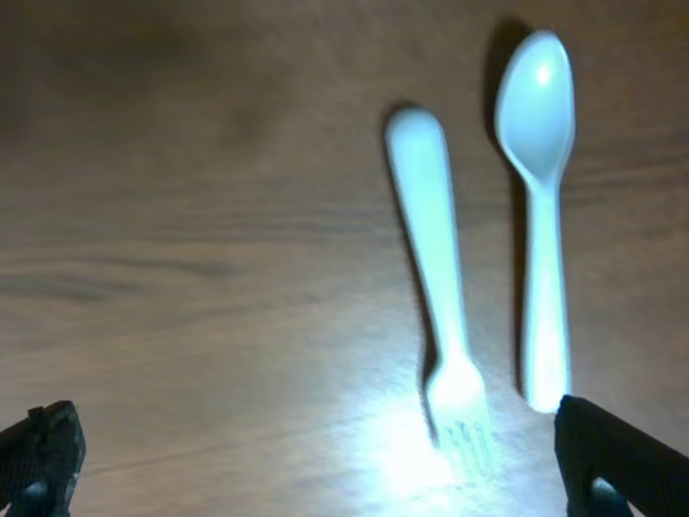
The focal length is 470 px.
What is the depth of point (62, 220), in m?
0.176
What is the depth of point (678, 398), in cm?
23.1
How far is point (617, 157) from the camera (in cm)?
20.4
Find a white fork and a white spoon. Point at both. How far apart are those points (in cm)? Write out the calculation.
White fork: at (416, 145), depth ≈ 18.2 cm
White spoon: at (534, 106), depth ≈ 18.6 cm
Gap across the image ≈ 5.1 cm
Depth gap = 18.6 - 18.2 = 0.4 cm
Straight-line distance = sqrt(gap across the image^2 + depth gap^2) = sqrt(5.1^2 + 0.4^2) = 5.1 cm
